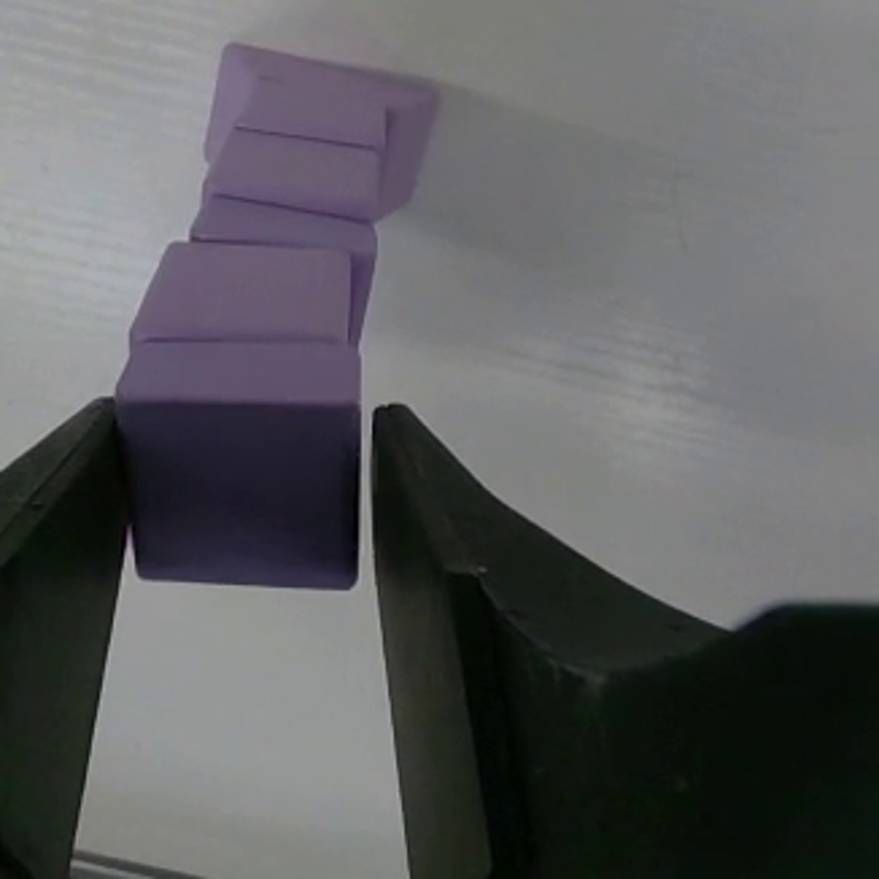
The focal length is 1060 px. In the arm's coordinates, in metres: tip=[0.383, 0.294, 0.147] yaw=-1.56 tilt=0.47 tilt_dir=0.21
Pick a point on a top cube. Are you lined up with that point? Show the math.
Top cube: pixel (244, 459)
Where the gripper would land: (246, 424)
Error right in the image ~ 0.001 m
Error up in the image ~ 0.002 m
Image right, in the arm's axes = (cos(yaw), sin(yaw)) = (cos(-1.56), sin(-1.56)) = (0.011, -1.000)
Image up, in the arm's axes = (-sin(yaw), cos(yaw)) = (1.000, 0.011)
Move = error right * image right + error up * image up = 0.001 * (0.011, -1.000) + 0.002 * (1.000, 0.011) = (0.002, -0.001) m
New position = tip + move = (0.383, 0.294) + (0.002, -0.001) = (0.385, 0.293) m
Length of the move = sqrt(0.002**2 + (-0.001)**2) = 0.002 m
Lined up (within 0.02 m)? 0.002 < 0.02, so yes
